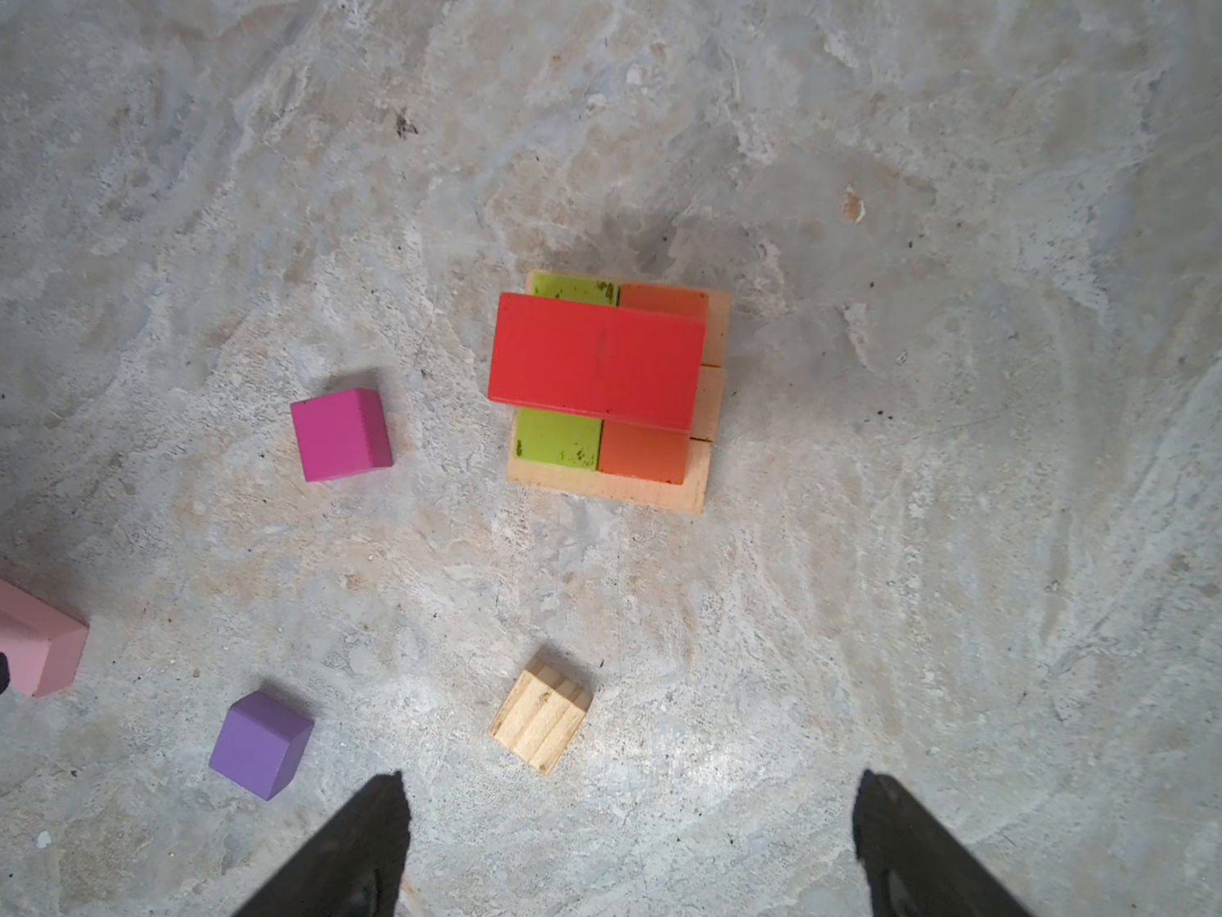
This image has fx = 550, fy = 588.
Q1. Give your best guess for how wide the magenta cube near <341, 430> is.
A1. 1.3 inches, roughly.

Q2. What distance is the green block near <554, 438> from the camera at?
A2. Approximately 7.5 inches.

Q3. So how far is the orange block near <642, 451> from the green block near <554, 438>?
A3. Around 1.2 inches.

Q4. How far off is the magenta cube near <341, 430> from whoever took this picture?
A4. Approximately 8.5 inches.

